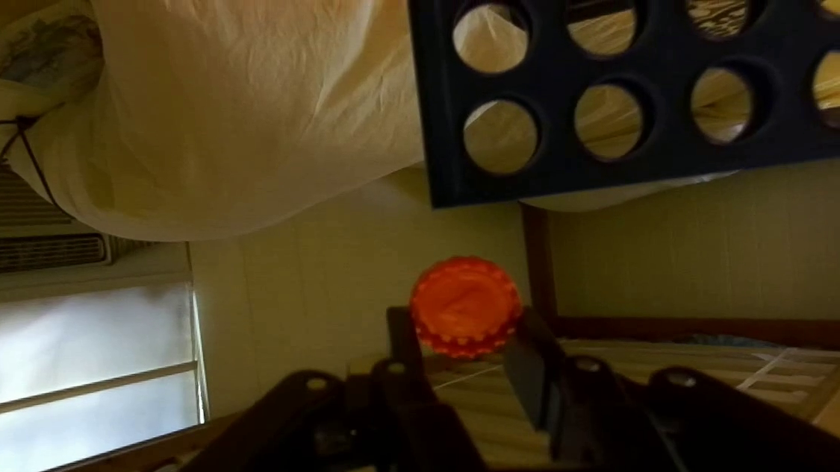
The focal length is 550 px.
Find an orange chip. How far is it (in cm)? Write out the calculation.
Location: (466, 306)
Edges: (449, 258), (481, 356)
Apparent size = √((481 - 449)² + (356 - 258)²) = 103 px
Actual size ≈ 3.1 cm
Distance from the camera = focal length × actual size / apparent size = 550 × 3.1 / 103 = 16.6 cm
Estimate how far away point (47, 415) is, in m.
1.132
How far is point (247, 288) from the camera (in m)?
1.424
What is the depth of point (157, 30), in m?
0.384
